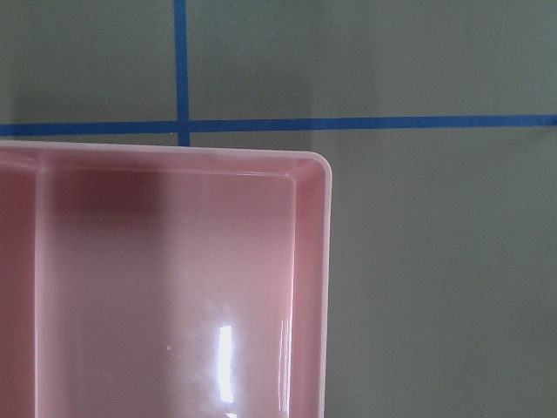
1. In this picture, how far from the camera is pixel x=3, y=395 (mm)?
~313 millimetres
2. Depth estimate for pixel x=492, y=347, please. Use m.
~0.38 metres
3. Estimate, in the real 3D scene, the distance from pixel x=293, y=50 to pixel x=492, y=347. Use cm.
~33 centimetres
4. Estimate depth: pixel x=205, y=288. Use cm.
~36 centimetres
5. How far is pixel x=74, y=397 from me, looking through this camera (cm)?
~35 centimetres
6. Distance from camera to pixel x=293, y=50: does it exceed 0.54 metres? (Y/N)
N
